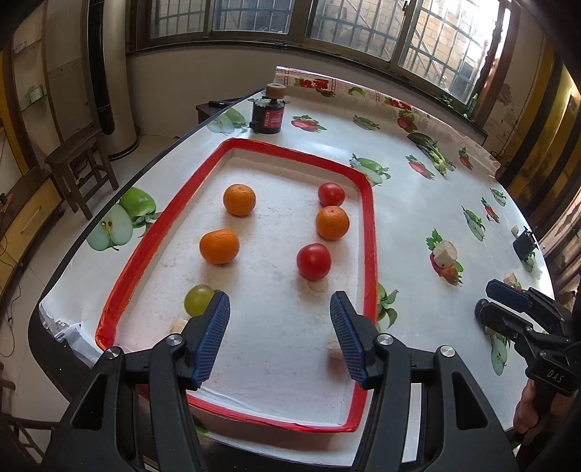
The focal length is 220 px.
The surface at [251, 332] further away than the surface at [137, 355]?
yes
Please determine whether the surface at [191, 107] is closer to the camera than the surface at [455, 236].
no
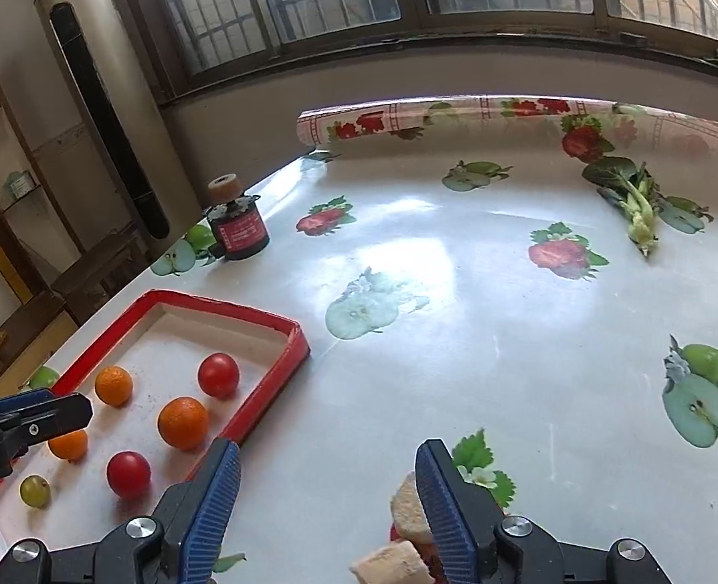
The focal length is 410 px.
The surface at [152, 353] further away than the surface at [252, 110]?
no
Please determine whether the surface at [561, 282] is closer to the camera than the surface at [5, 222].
yes
